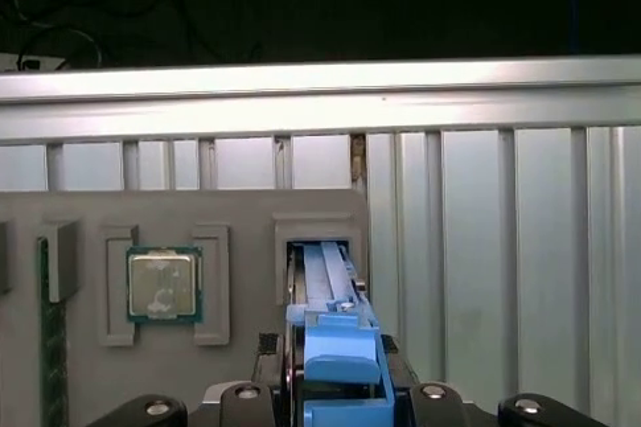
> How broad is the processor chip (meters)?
0.035 m
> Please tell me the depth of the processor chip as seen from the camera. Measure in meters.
0.254 m
